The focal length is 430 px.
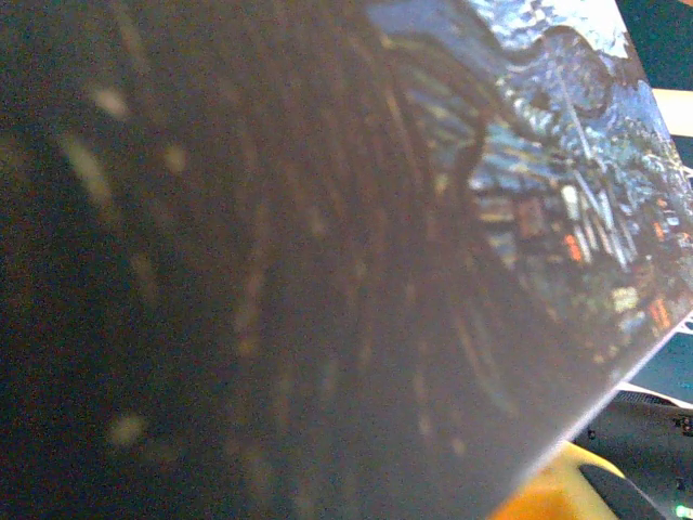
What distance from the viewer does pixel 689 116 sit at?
42.9 centimetres

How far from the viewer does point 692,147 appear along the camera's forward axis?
1.431 ft

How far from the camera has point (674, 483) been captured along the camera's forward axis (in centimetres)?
20.3

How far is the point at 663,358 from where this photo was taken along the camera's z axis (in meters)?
0.518

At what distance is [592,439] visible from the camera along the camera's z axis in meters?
0.219

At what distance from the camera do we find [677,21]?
1.342 feet

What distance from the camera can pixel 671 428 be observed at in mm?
212

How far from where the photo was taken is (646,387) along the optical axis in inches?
21.14
